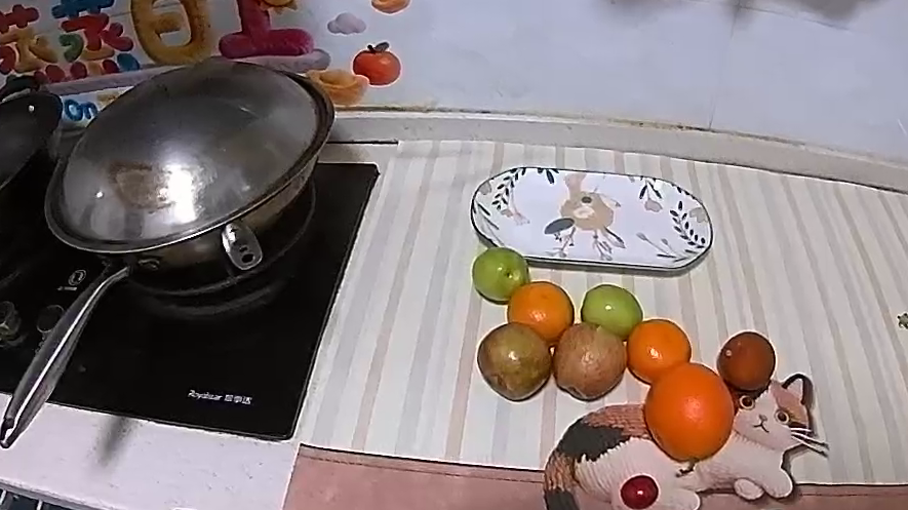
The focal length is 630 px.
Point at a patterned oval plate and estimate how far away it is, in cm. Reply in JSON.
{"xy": [553, 216], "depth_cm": 72.2}
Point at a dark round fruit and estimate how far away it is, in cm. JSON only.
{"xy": [747, 359], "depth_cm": 54.8}
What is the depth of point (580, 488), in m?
0.52
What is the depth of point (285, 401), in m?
0.57
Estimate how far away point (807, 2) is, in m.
0.61
